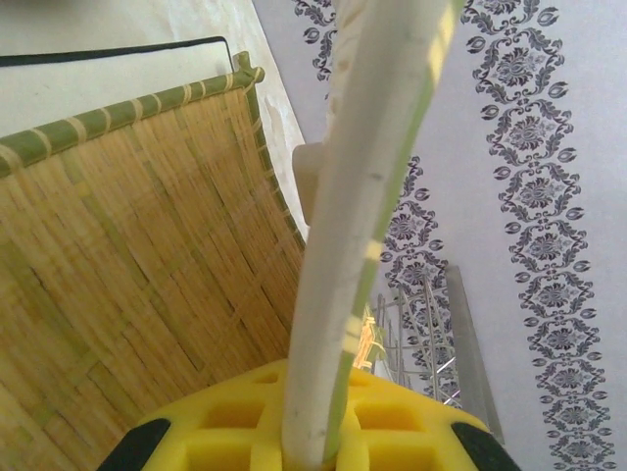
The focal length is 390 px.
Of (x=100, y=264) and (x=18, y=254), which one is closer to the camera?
(x=18, y=254)

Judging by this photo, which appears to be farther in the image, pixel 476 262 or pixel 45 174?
pixel 476 262

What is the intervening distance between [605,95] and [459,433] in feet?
1.249

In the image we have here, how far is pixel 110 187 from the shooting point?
13.2 cm

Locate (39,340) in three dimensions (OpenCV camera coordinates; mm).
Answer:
(-69, 26, 98)

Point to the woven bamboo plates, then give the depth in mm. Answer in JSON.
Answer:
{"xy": [126, 255], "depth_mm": 132}

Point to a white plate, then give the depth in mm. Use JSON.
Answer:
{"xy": [365, 186], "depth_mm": 44}

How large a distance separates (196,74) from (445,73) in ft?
0.794

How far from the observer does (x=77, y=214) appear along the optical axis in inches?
4.60

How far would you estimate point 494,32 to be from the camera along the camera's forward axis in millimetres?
323

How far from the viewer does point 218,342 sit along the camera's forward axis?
166 millimetres

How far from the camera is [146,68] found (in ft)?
0.553

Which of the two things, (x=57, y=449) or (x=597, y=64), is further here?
(x=597, y=64)

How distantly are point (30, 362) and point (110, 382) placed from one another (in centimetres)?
2.5

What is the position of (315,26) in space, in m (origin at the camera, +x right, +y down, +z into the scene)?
(0.008, -0.195, 0.351)

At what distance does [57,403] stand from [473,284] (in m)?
0.410

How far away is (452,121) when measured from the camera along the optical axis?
36.0 centimetres

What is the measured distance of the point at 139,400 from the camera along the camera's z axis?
123mm

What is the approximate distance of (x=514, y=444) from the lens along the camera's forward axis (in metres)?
0.509
